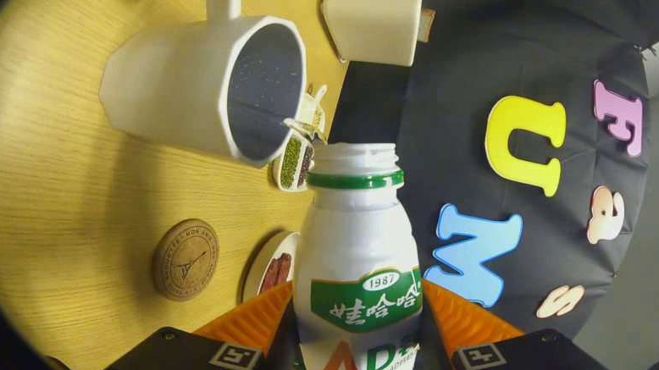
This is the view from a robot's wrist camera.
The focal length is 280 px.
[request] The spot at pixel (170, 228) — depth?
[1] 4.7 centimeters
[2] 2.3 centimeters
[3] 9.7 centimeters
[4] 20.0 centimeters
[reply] 4
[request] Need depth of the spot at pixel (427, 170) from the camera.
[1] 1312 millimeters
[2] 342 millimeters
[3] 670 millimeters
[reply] 3
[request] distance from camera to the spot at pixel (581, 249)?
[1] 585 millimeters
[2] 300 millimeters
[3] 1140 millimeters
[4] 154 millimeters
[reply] 1
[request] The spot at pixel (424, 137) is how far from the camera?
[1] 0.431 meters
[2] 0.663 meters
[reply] 2
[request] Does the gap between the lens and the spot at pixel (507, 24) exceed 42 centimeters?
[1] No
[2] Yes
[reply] 2
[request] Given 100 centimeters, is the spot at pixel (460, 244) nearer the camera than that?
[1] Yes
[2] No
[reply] 1
